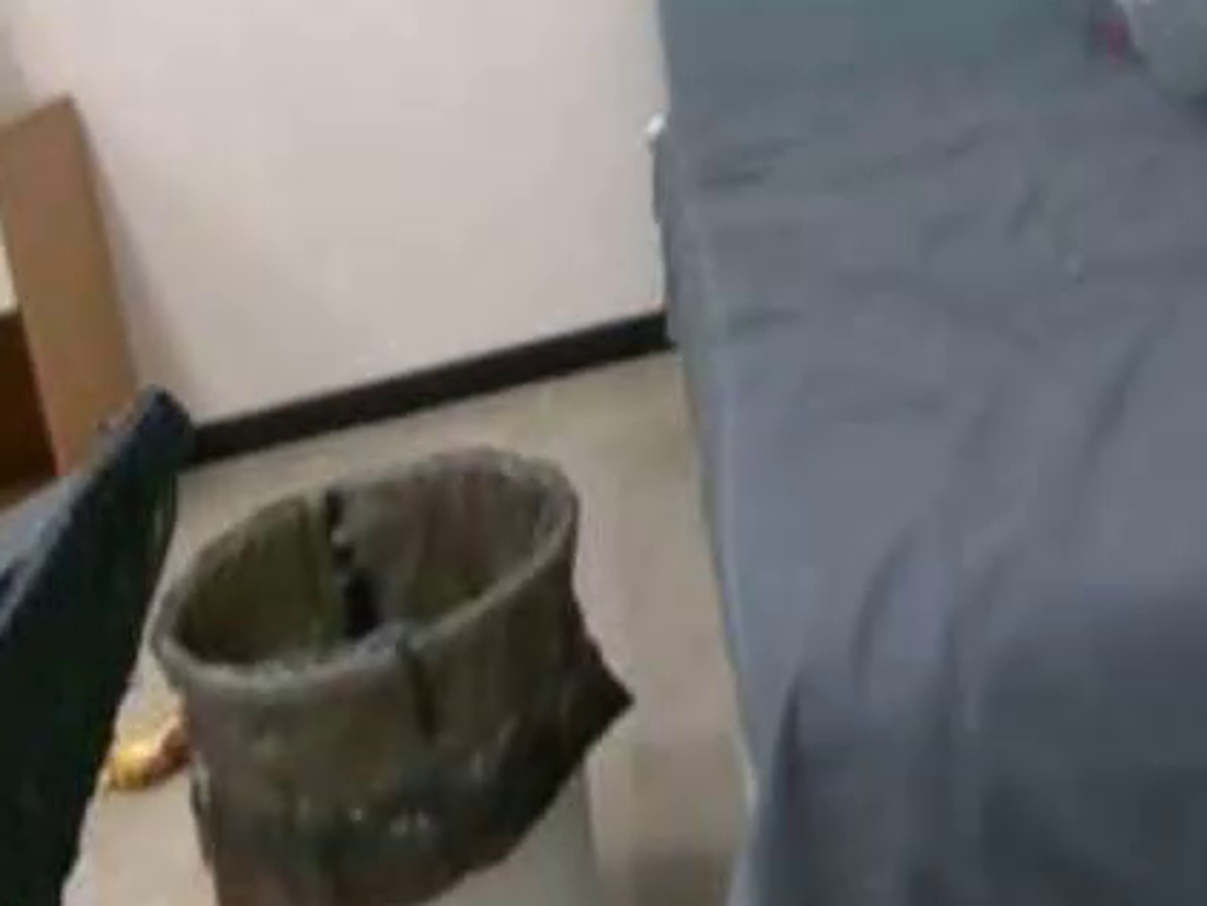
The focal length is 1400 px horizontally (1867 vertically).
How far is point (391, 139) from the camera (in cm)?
191.5
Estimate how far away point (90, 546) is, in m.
0.106
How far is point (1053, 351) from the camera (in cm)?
76.1
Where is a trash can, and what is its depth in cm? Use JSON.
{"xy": [399, 695], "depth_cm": 72.0}
